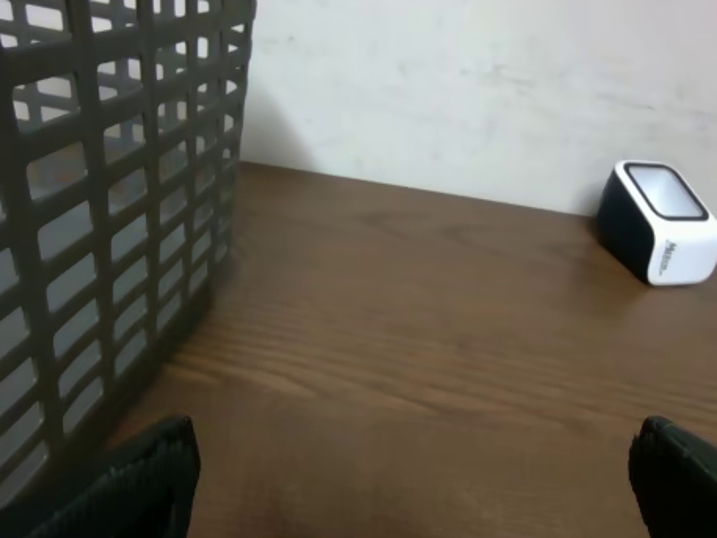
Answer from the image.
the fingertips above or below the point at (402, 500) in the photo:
above
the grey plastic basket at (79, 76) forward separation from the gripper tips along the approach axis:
100 mm
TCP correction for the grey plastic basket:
left: 105 mm and up: 55 mm
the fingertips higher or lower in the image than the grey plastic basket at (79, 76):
lower
